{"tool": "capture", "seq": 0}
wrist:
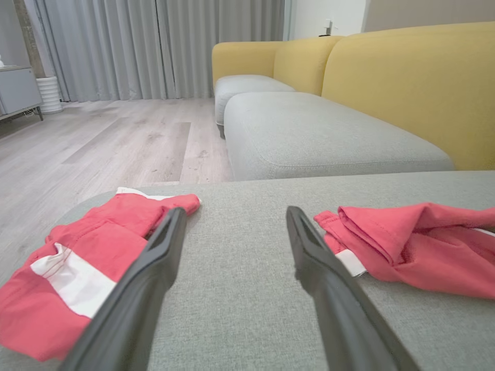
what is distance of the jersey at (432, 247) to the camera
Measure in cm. 23 cm.
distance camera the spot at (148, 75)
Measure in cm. 337 cm.
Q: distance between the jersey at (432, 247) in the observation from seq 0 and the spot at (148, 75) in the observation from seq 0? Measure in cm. 381 cm.
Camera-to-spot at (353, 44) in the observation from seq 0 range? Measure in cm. 130 cm.
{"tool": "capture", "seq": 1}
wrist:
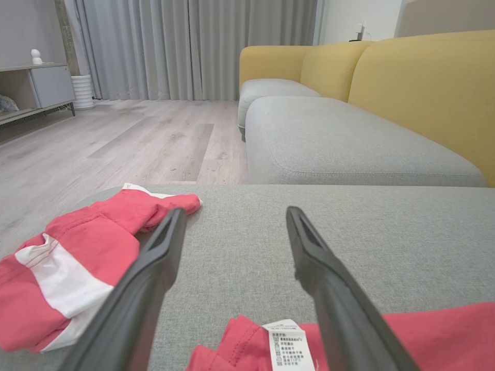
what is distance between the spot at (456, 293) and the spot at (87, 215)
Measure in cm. 36 cm.
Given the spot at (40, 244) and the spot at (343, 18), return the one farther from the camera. The spot at (343, 18).
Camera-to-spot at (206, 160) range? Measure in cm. 155 cm.
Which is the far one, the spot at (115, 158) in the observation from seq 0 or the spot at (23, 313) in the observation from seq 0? The spot at (115, 158) in the observation from seq 0.
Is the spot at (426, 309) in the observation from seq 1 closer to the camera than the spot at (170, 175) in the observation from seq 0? Yep.
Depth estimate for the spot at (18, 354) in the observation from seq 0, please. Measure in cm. 18 cm.
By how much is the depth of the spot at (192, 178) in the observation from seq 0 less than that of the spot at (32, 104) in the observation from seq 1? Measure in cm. 74 cm.
